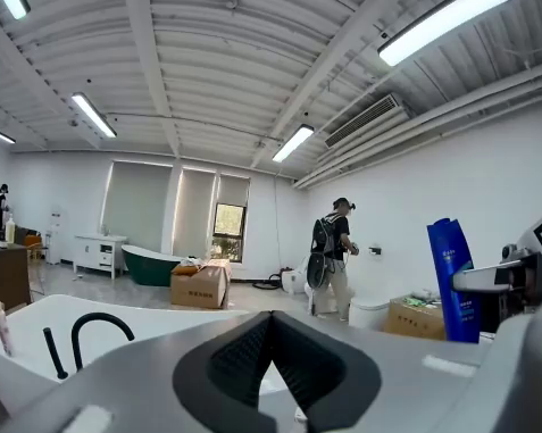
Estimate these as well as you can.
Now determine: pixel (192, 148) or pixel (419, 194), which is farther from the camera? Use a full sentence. In this photo, of pixel (192, 148) and pixel (419, 194), the more distant one is pixel (192, 148).
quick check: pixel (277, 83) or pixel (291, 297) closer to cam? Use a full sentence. In the depth comparison of pixel (277, 83) and pixel (291, 297), the closer one is pixel (277, 83).
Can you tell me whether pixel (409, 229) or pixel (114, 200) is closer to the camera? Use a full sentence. For pixel (409, 229) versus pixel (114, 200), closer to the camera is pixel (409, 229).
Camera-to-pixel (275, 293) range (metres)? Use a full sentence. The camera depth at pixel (275, 293) is 3.30 meters.
